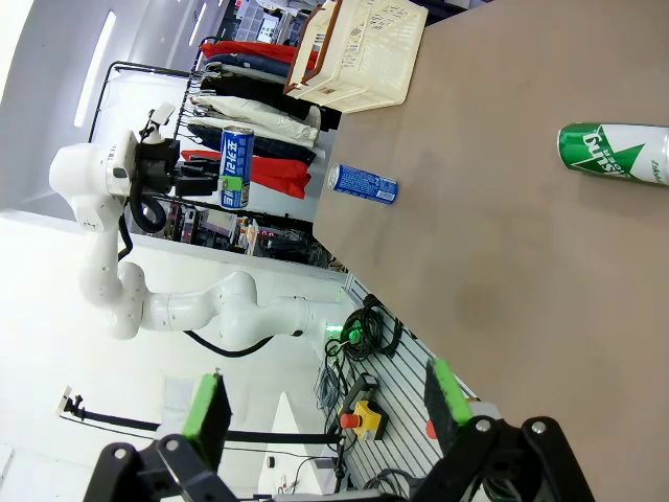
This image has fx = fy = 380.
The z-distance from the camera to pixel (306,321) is 42.1 in.
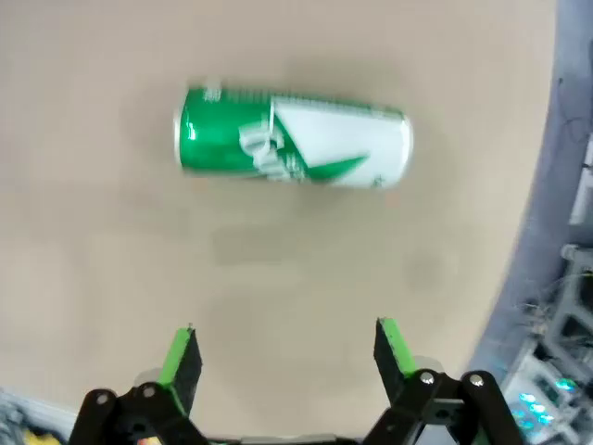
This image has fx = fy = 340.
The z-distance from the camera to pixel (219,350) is 10.9 in.
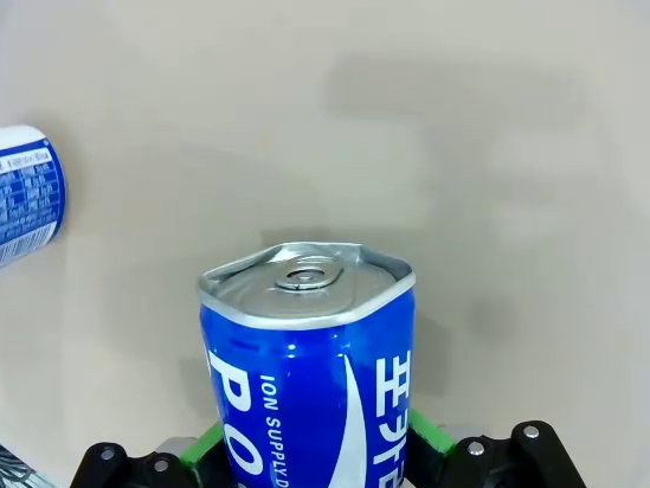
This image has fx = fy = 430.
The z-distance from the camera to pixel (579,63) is 4.2 in.
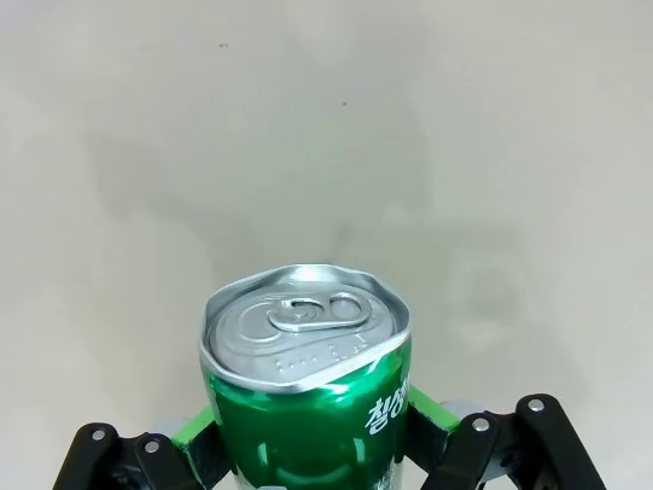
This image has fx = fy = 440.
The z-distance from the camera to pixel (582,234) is 7.4 in.
